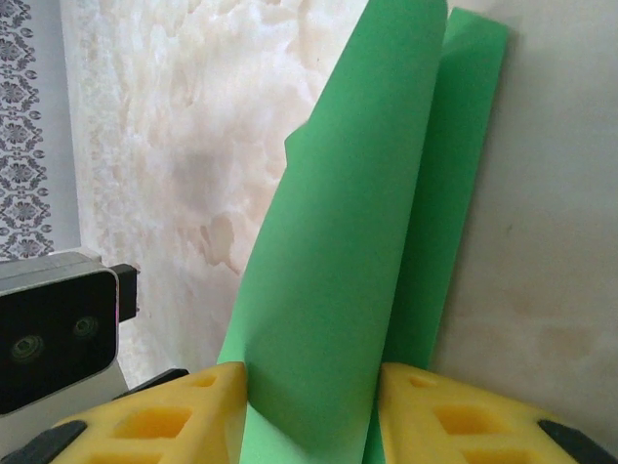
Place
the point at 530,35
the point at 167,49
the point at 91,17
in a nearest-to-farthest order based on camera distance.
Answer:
the point at 530,35 < the point at 167,49 < the point at 91,17

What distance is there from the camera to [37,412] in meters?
0.128

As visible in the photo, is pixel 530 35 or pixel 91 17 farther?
pixel 91 17

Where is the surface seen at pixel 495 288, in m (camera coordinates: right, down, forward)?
(0.040, 0.012, 0.081)

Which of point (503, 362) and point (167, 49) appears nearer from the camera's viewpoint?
point (503, 362)

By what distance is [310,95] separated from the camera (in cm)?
12.4

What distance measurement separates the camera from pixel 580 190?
6.7cm

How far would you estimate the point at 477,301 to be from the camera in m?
0.085

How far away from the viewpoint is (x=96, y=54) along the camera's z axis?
1.263ft

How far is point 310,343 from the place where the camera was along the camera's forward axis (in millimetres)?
83

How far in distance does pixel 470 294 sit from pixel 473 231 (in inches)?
0.57

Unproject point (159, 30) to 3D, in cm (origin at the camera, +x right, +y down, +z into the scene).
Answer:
(-9.0, -12.2, 23.2)

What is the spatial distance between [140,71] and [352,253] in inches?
10.19

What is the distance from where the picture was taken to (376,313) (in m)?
0.083

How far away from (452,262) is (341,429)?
0.046 metres

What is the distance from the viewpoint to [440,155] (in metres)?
0.085

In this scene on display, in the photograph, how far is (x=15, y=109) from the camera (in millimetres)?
573

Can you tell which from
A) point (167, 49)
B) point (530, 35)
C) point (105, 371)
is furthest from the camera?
point (167, 49)

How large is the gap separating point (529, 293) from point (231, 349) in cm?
7.0

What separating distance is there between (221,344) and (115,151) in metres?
0.244

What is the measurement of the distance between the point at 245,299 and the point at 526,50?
80mm

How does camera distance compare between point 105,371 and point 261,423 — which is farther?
point 105,371

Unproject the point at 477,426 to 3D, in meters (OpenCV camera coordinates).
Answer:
(0.032, 0.037, 0.071)
